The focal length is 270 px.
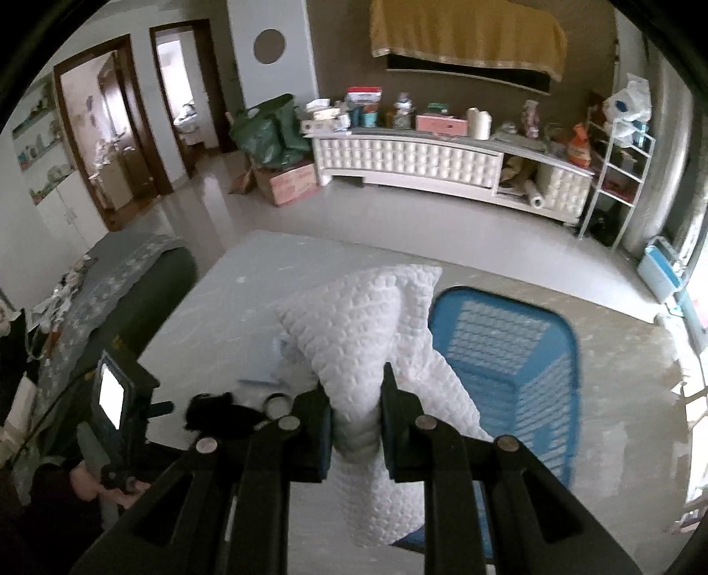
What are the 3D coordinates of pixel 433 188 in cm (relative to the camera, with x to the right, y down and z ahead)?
(44.6, -65.0, 143.0)

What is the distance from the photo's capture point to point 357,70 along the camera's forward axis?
1267 mm

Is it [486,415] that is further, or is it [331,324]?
[486,415]

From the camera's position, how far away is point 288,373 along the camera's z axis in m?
0.347

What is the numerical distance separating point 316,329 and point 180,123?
456.3 centimetres

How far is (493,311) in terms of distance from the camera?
27.3 cm

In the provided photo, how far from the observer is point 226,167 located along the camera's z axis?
7.733 ft

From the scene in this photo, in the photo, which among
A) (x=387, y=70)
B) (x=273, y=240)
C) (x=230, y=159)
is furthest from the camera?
(x=230, y=159)

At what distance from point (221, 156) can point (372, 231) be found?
8.930 feet

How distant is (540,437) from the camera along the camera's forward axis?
21.2cm

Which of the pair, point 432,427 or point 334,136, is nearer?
point 432,427

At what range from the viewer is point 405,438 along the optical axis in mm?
71

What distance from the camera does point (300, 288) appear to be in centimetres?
45.8

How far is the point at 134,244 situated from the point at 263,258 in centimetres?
59.2

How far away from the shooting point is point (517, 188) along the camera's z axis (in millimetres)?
1329

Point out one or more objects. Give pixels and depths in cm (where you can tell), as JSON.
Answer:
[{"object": "lit screen", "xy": [113, 398]}, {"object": "blue basket", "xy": [509, 354], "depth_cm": 30.0}, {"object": "white quilted cloth", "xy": [376, 327], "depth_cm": 10.8}]

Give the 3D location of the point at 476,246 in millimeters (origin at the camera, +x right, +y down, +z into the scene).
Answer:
(569, -256, 1177)

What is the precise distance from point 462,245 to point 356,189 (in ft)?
2.563
